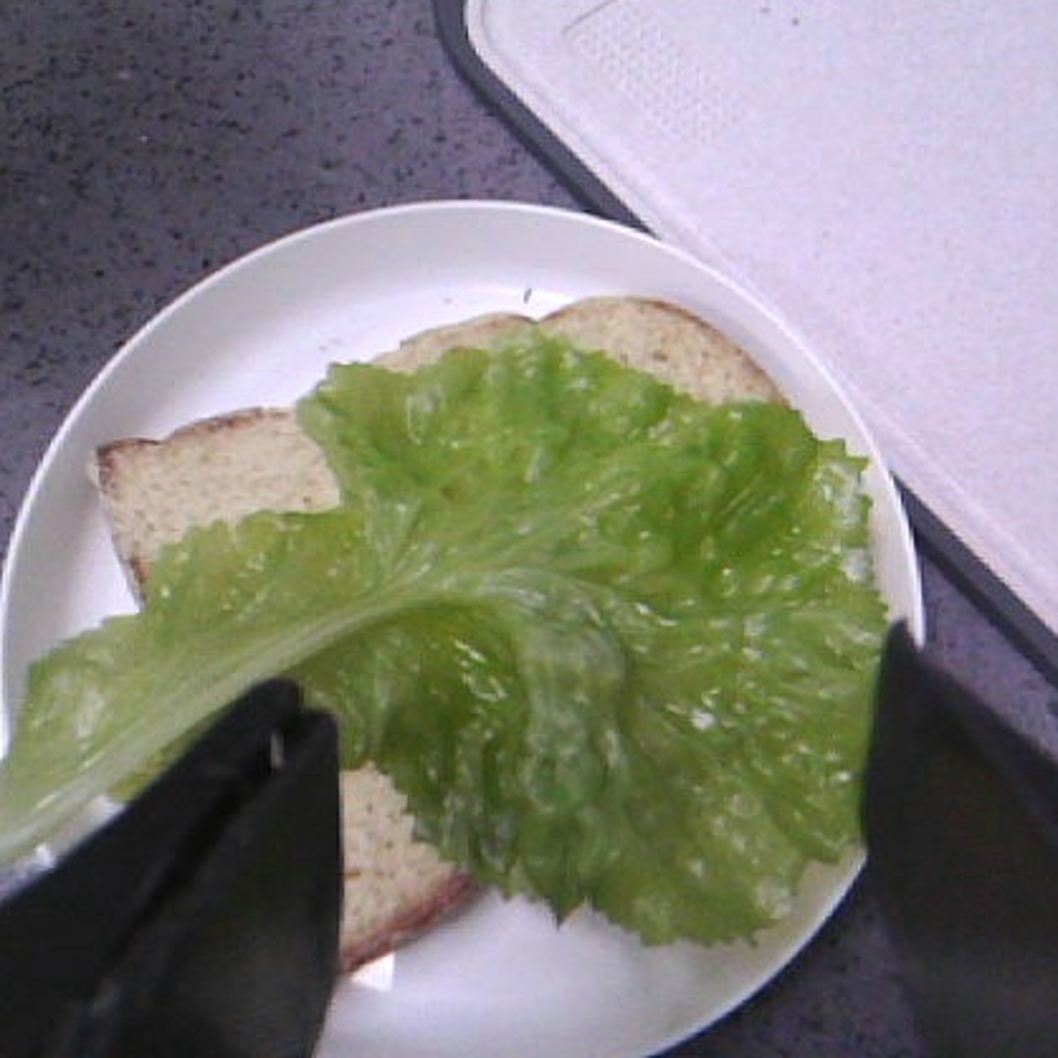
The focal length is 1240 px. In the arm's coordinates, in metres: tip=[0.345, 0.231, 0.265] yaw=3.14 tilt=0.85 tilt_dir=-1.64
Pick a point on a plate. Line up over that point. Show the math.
Plate: pixel (497, 983)
Going straight down, the gripper lands at: (560, 905)
Offset right in the picture ≈ -0.010 m
Offset up in the picture ≈ -0.009 m
Picture right, in the arm's axes = (cos(yaw), sin(yaw)) = (cos(3.14), sin(3.14)) = (-1.000, 0.002)
Picture up, in the arm's axes = (-sin(yaw), cos(yaw)) = (-0.002, -1.000)
Move = offset right × picture right + offset up × picture up = -0.010 × (-1.000, 0.002) + (-0.009) × (-0.002, -1.000) = (0.010, 0.009) m
New position = tip + move = (0.345, 0.231) + (0.010, 0.009) = (0.355, 0.240) m
Length of the move = √(0.010² + 0.009²) = 0.013 m
Lined up already (within 0.02 m)? 0.013 < 0.02, so yes
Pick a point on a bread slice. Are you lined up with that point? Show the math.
Bread slice: pixel (234, 464)
Going straight down, the gripper lands at: (560, 905)
Offset right in the picture ≈ -0.064 m
Offset up in the picture ≈ 0.086 m
Picture right, in the arm's axes = (cos(yaw), sin(yaw)) = (cos(3.14), sin(3.14)) = (-1.000, 0.002)
Picture up, in the arm's axes = (-sin(yaw), cos(yaw)) = (-0.002, -1.000)
Move = offset right × picture right + offset up × picture up = -0.064 × (-1.000, 0.002) + 0.086 × (-0.002, -1.000) = (0.064, -0.086) m
New position = tip + move = (0.345, 0.231) + (0.064, -0.086) = (0.409, 0.145) m
Length of the move = √(0.064² + (-0.086)²) = 0.107 m
Lined up (within 0.02 m)? 0.107 ≥ 0.02, so no
